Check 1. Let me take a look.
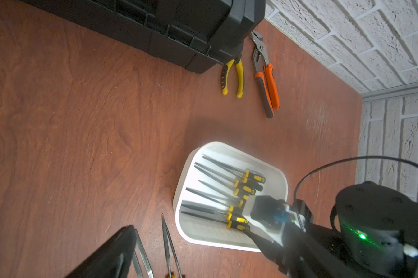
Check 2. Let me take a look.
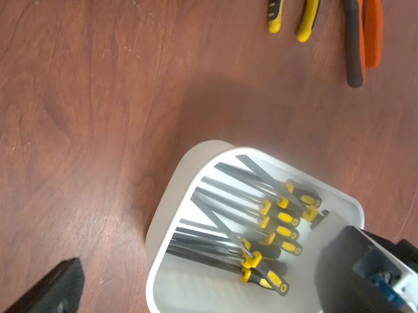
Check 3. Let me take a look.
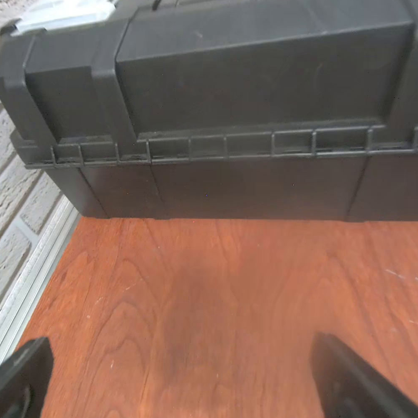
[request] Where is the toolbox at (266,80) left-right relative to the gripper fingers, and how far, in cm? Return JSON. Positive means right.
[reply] {"right_cm": 5.2}
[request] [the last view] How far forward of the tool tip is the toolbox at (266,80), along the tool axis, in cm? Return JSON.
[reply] {"estimate_cm": 12.3}
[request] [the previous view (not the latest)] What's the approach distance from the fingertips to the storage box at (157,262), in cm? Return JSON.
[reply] {"estimate_cm": 7.2}
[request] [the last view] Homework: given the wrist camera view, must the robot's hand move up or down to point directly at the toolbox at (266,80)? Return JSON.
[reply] {"estimate": "up"}
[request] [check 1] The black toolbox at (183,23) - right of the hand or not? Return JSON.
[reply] {"estimate": false}
